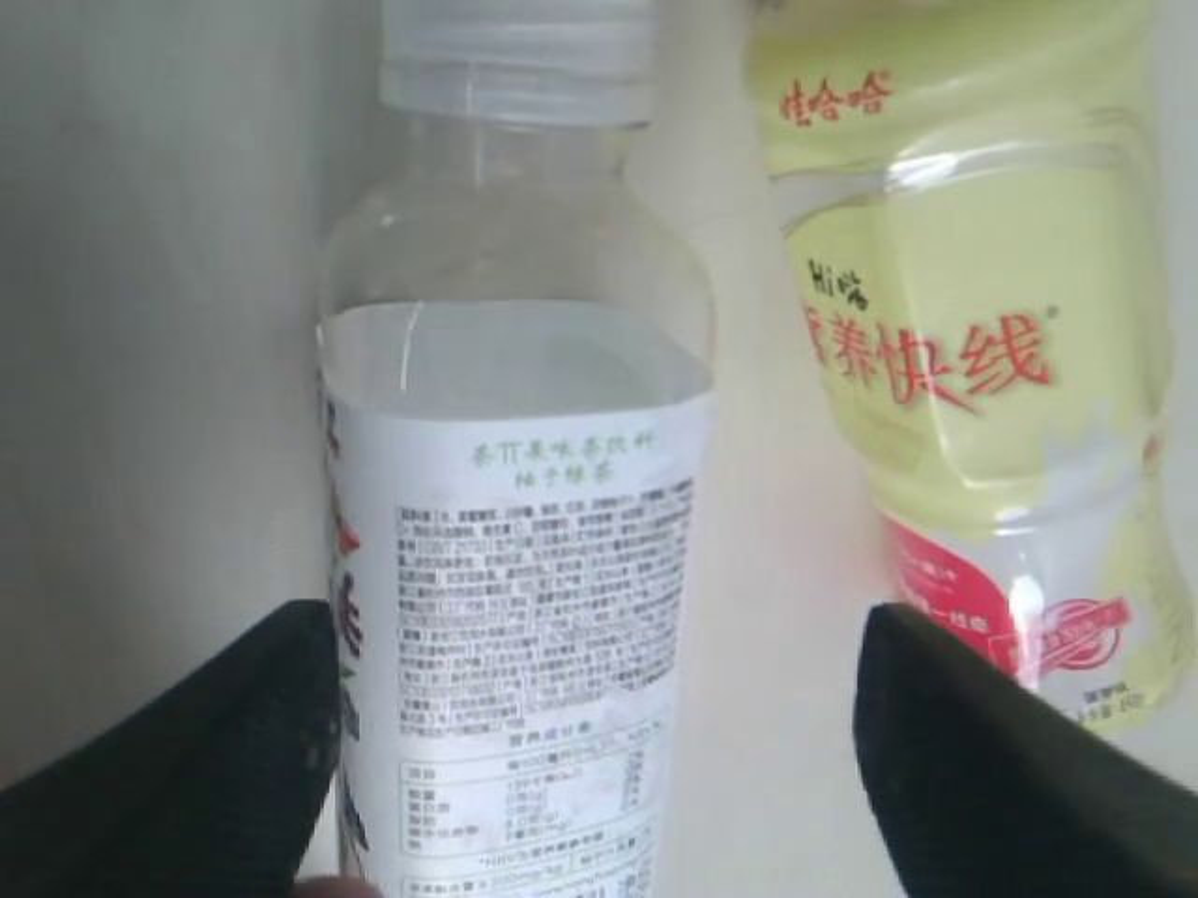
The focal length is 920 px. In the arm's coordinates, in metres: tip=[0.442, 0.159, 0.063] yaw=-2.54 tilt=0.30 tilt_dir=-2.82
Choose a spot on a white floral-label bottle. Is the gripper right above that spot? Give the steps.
White floral-label bottle: at (515, 564)
Where the gripper would land: (552, 573)
Offset right in the image ≈ -0.006 m
Offset up in the image ≈ 0.003 m
Image right, in the arm's axes = (cos(yaw), sin(yaw)) = (cos(-2.54), sin(-2.54)) = (-0.824, -0.566)
Image up, in the arm's axes = (-sin(yaw), cos(yaw)) = (0.566, -0.824)
Move = offset right · image right + offset up · image up = -0.006 · (-0.824, -0.566) + 0.003 · (0.566, -0.824) = (0.007, 0.001) m
New position = tip + move = (0.442, 0.159) + (0.007, 0.001) = (0.449, 0.160) m
Distance to move = √(0.007² + 0.001²) = 0.007 m
Lined up (within 0.02 m)? 0.007 < 0.02, so yes
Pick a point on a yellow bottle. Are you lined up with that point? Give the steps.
Yellow bottle: at (974, 375)
Where the gripper would land: (552, 573)
Offset right in the image ≈ 0.076 m
Offset up in the image ≈ 0.021 m
Image right, in the arm's axes = (cos(yaw), sin(yaw)) = (cos(-2.54), sin(-2.54)) = (-0.824, -0.566)
Image up, in the arm's axes = (-sin(yaw), cos(yaw)) = (0.566, -0.824)
Move = offset right · image right + offset up · image up = 0.076 · (-0.824, -0.566) + 0.021 · (0.566, -0.824) = (-0.051, -0.060) m
New position = tip + move = (0.442, 0.159) + (-0.051, -0.060) = (0.391, 0.099) m
Distance to move = √((-0.051)² + (-0.060)²) = 0.079 m
Lined up (within 0.02 m)? 0.079 ≥ 0.02, so no
